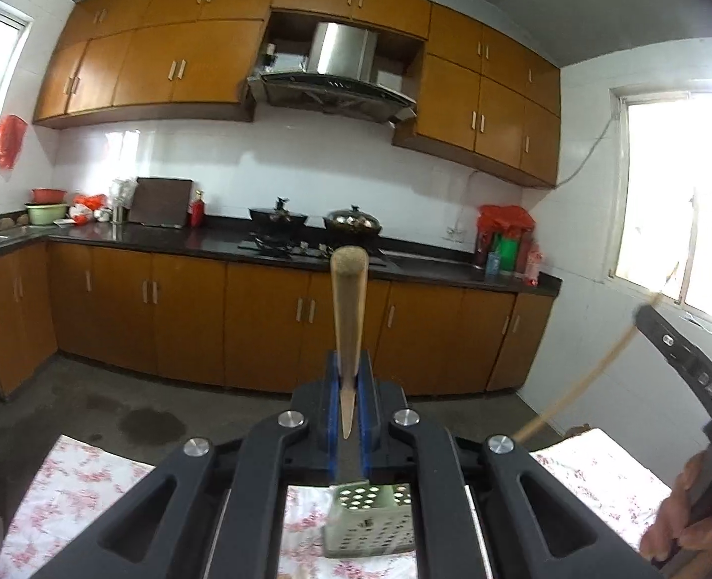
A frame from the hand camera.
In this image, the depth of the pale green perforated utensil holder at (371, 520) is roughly 0.7 feet.
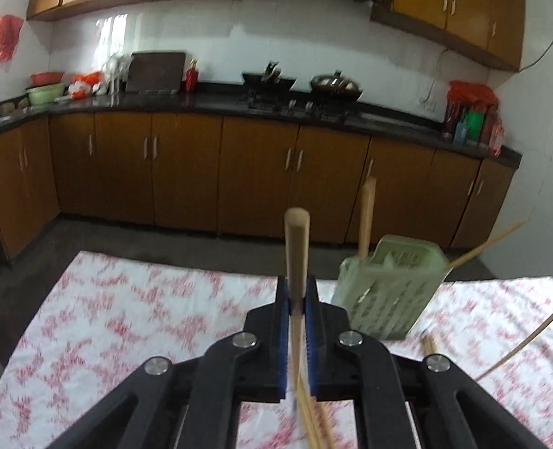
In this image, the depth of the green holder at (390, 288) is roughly 1.0 feet.
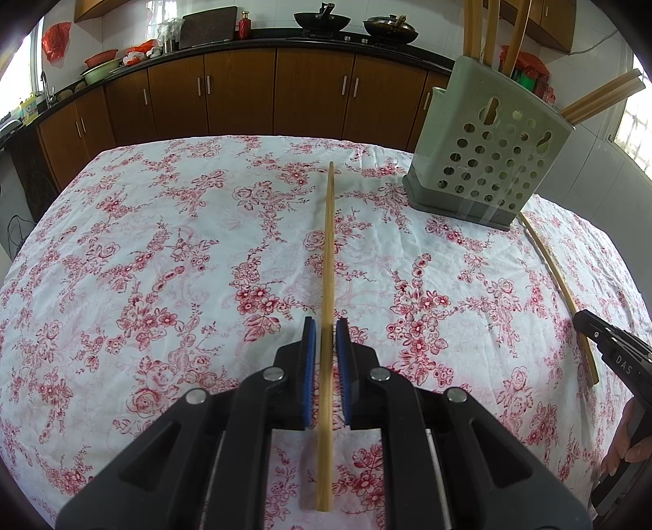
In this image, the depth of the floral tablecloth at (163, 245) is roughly 0.5 feet.
